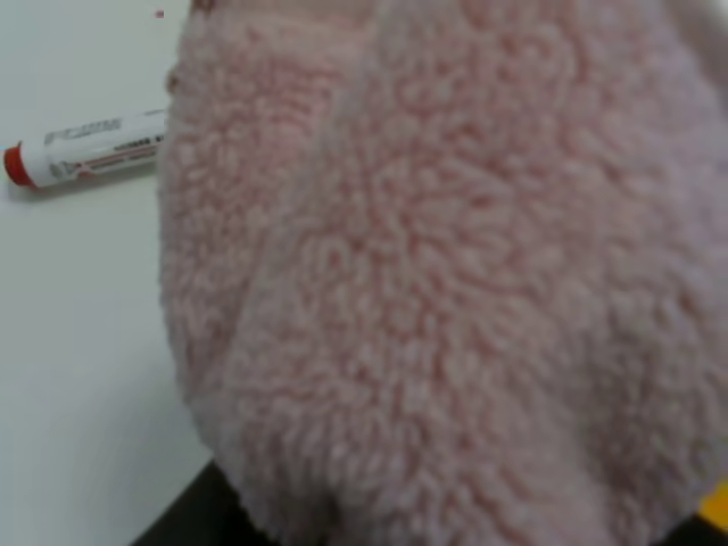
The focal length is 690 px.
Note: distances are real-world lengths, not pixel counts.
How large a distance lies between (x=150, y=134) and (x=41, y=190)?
0.039 meters

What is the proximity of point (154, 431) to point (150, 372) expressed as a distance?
1.6cm

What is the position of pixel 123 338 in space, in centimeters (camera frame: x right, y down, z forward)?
(-6.7, 2.0, 19.4)

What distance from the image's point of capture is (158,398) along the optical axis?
0.188 metres

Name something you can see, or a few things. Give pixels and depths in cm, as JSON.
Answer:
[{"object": "red-capped marker", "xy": [85, 148], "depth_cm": 20.7}]

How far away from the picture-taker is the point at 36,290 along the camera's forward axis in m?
0.201

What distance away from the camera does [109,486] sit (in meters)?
0.182

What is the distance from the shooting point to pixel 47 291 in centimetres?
20.1

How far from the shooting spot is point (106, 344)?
0.635ft

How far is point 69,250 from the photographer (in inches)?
8.08

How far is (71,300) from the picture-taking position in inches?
7.85

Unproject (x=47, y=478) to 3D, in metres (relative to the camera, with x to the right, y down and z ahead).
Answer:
(-0.083, 0.055, 0.183)

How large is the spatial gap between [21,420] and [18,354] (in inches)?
0.73

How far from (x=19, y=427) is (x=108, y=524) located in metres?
0.037

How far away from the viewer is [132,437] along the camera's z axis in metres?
0.185
